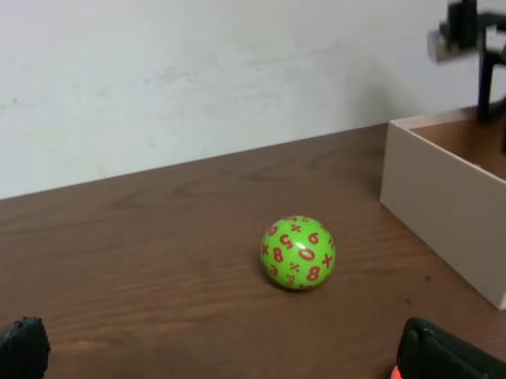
The green ball at pixel [298, 244], left or right of the fingertips, and how much (centimeters)? Format: JSON Positive means right.

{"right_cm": 6.9}

Report the depth value at the green ball at pixel [298, 244]. (Unit: centimeters) Format: JSON

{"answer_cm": 30.9}

